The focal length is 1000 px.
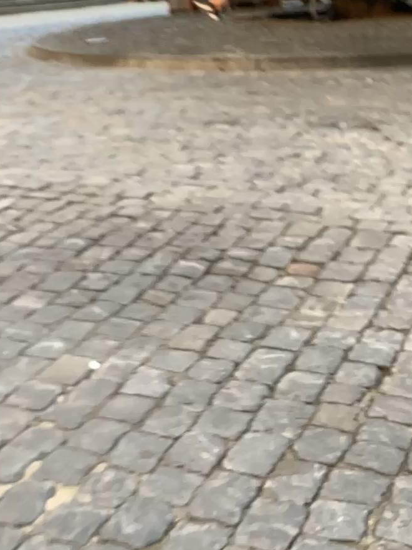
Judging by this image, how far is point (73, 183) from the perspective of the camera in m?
4.27

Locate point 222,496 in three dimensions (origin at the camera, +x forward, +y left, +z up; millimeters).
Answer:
(2152, -35, -460)

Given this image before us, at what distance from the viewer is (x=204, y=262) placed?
11.3 feet

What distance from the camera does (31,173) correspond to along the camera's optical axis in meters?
4.40

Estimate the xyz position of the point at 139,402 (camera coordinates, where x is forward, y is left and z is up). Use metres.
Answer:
(2.53, 0.17, -0.32)

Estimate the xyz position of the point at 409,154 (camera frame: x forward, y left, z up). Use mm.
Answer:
(4372, -889, 525)

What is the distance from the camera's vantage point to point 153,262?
3463 mm

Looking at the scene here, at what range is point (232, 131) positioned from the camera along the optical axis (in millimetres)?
4859

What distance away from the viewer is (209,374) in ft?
8.77

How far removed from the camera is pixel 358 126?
4813 mm

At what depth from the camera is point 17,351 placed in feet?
9.31

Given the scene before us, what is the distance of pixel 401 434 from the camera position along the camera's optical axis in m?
2.38
